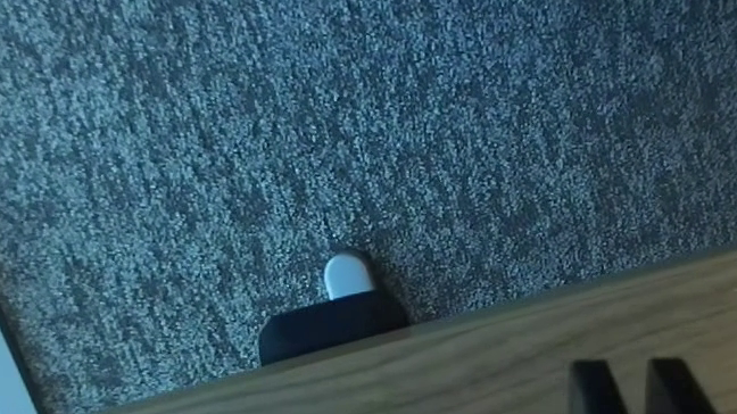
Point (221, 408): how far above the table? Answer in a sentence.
Measured up from the table, point (221, 408) is at 0.0 centimetres.
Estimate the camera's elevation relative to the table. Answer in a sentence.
The camera is 32.6 centimetres above the table.
